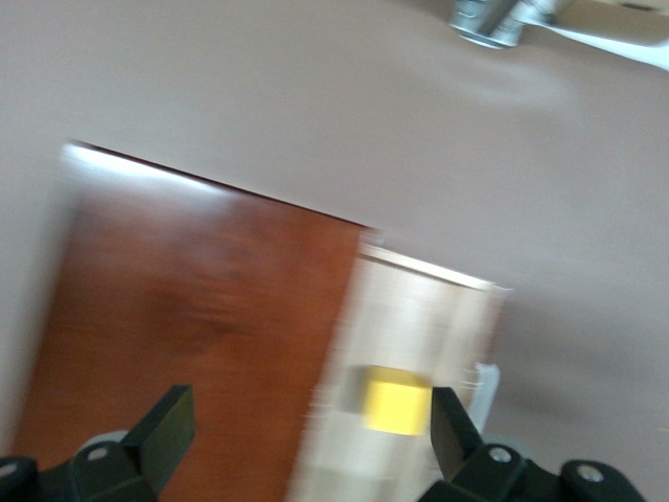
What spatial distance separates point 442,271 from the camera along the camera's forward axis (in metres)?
0.411

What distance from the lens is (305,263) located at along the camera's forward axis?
347 mm

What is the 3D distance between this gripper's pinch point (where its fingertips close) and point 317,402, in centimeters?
19.9

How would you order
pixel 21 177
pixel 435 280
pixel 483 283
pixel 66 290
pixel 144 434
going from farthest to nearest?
pixel 21 177 > pixel 435 280 > pixel 483 283 > pixel 66 290 > pixel 144 434

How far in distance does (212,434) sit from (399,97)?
46.7cm

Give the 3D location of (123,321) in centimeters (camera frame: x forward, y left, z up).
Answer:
(34.7, 18.4, -5.7)

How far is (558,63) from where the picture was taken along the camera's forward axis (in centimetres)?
55.7

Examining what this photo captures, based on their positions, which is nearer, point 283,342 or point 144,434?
point 144,434

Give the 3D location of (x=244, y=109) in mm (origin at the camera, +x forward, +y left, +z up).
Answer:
(551, 128, 199)

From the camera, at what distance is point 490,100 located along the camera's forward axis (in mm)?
557

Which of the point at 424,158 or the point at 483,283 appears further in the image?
the point at 424,158

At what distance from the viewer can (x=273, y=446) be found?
35.3 centimetres

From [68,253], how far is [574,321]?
2.028 ft

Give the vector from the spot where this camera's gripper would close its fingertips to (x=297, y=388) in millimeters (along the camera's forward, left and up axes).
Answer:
(187, 25, -53)

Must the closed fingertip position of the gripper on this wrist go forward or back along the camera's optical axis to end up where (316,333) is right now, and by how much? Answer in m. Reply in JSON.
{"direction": "forward", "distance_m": 0.185}

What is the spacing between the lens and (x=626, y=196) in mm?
566

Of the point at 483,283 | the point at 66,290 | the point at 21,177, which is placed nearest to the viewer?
the point at 66,290

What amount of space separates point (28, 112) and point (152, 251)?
38.0 cm

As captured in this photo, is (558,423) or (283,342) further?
(558,423)

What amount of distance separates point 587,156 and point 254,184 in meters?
0.467

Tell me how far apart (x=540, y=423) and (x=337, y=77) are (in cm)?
56.4

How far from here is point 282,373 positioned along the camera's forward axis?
35.0 centimetres

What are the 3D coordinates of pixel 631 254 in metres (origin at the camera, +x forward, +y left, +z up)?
(0.570, -0.417, 0.001)

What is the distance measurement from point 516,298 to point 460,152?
22.0 cm

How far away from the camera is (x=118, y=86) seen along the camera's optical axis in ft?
1.792

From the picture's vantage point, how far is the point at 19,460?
10.1 cm

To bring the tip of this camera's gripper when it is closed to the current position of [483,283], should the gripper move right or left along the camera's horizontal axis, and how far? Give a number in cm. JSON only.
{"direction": "right", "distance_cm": 15.4}
